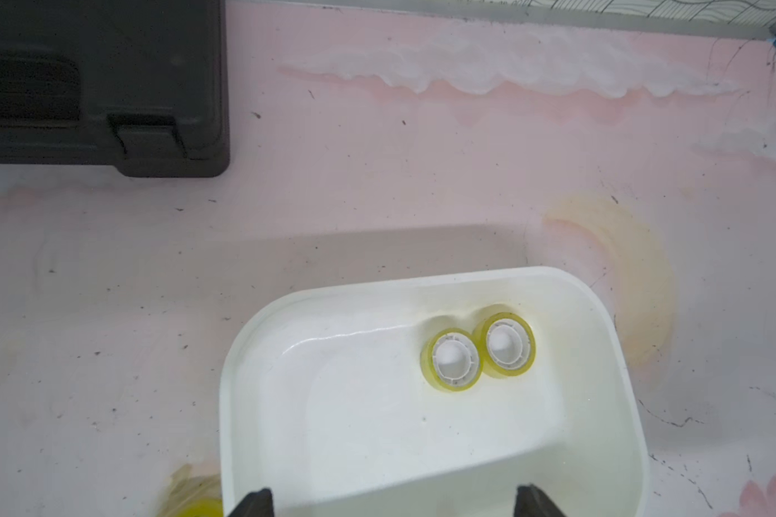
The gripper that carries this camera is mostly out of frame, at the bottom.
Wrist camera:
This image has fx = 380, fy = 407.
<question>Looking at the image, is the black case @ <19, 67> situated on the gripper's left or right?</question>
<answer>left</answer>
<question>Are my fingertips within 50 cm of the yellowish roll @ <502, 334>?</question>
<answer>yes</answer>
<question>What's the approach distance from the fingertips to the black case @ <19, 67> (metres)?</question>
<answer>0.184 m</answer>
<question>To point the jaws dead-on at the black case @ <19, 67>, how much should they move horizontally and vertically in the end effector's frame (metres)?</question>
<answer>left 0.213 m, up 0.102 m</answer>
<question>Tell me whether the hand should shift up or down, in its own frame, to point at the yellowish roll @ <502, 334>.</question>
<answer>down</answer>
